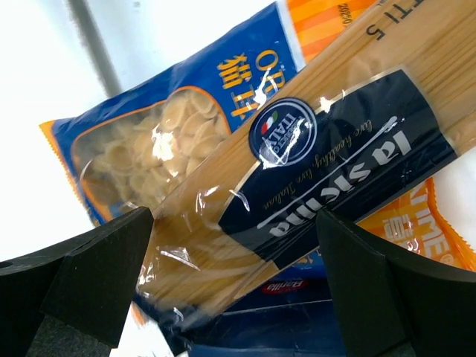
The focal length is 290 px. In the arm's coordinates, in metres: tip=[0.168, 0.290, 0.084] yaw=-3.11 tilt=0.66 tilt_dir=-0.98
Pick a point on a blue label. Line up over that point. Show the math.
Blue label: pixel (327, 163)
Spot straight below the gripper: (233, 213)
Offset right in the image ≈ 0.043 m
Offset up in the image ≈ 0.030 m
Image right, in the arm's axes = (cos(yaw), sin(yaw)) = (cos(-3.11), sin(-3.11)) = (-1.000, -0.032)
Image up, in the arm's axes = (-sin(yaw), cos(yaw)) = (0.032, -1.000)
Move = offset right × image right + offset up × image up = 0.043 × (-1.000, -0.032) + 0.030 × (0.032, -1.000) = (-0.042, -0.031) m
Goal = tip + move = (0.168, 0.290) + (-0.042, -0.031) = (0.126, 0.259) m
Distance to move = √((-0.042)² + (-0.031)²) = 0.052 m
Lined up before the move (within 0.02 m)? 0.052 ≥ 0.02, so no
